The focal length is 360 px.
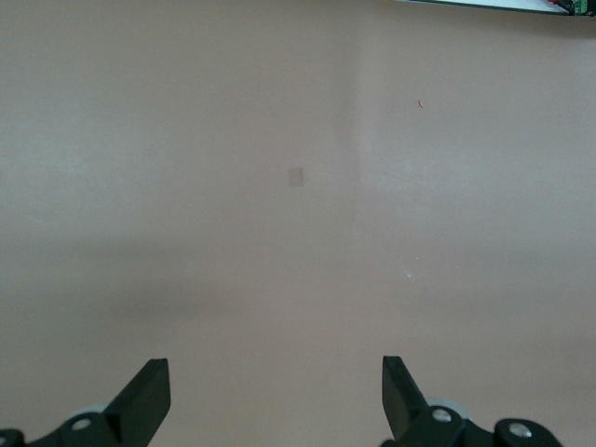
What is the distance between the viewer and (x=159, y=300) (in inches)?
22.35

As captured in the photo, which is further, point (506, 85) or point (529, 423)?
point (506, 85)

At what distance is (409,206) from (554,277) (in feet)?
0.945

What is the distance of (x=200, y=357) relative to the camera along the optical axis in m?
0.581

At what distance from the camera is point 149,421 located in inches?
5.15

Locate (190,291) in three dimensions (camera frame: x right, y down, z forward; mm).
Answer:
(-175, 100, 570)

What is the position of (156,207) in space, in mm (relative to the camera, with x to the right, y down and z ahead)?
(-222, -31, 555)

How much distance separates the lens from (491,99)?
57.9cm

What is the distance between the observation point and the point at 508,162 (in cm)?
59.0

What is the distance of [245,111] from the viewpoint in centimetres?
55.2

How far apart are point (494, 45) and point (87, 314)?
2.536 feet

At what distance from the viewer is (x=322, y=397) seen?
60.2 centimetres

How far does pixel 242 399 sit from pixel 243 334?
0.366 ft

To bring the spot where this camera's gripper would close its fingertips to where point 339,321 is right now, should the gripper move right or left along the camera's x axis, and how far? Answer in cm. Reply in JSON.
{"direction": "right", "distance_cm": 7.4}

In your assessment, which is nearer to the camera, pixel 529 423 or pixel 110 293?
pixel 529 423

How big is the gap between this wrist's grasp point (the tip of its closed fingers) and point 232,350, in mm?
452

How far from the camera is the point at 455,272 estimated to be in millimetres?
600

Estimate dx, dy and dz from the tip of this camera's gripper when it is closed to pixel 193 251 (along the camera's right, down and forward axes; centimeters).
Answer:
(-15.8, -2.4, 40.1)

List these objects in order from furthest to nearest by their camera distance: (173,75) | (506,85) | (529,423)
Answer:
(506,85)
(173,75)
(529,423)

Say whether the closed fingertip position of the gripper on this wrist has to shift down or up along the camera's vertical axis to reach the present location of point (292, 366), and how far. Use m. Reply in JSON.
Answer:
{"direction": "down", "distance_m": 0.167}

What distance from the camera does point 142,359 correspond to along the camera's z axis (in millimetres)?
574

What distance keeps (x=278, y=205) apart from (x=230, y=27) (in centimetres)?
27.7

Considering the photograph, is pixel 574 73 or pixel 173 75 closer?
pixel 173 75

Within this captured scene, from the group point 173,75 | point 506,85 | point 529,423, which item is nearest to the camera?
point 529,423

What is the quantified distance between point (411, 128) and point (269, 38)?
10.23 inches

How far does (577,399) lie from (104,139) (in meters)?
0.906

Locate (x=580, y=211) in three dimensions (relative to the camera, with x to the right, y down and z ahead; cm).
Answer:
(47.5, -2.7, 60.7)
